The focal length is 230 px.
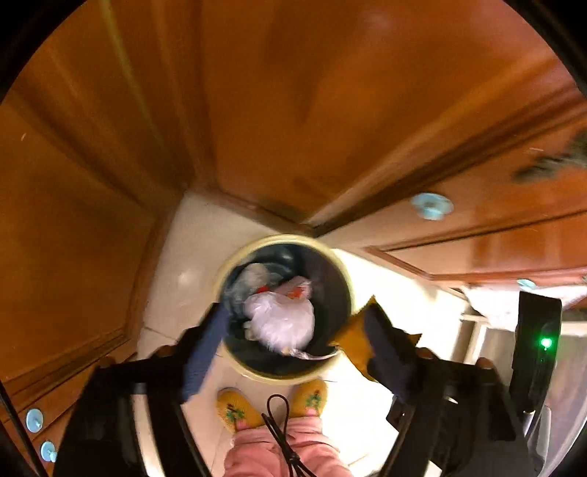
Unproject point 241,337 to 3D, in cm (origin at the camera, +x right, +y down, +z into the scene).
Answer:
(-9.8, 16.9, 40.7)

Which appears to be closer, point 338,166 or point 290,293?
point 338,166

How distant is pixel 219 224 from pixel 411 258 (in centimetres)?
44.2

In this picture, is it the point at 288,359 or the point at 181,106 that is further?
the point at 288,359

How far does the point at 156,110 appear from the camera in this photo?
0.656 ft

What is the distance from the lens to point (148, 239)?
1.235 feet

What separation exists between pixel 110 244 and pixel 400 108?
0.361 metres

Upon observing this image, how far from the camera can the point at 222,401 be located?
1.484 ft

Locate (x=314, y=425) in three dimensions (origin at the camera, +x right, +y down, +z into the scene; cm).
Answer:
(5.3, 42.7, 42.6)

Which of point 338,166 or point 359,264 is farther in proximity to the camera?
point 359,264

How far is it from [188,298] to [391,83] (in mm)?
536

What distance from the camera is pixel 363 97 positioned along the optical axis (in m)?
0.127

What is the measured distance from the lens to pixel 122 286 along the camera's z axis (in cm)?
31.0

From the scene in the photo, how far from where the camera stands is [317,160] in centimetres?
22.9

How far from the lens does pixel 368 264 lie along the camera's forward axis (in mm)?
594

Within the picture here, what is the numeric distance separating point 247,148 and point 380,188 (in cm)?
16.2

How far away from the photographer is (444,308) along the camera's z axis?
0.657 m

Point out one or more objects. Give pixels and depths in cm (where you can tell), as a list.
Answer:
- round cream-rimmed trash bin (256, 371): 30.9 cm
- crumpled clear plastic bag (280, 323)
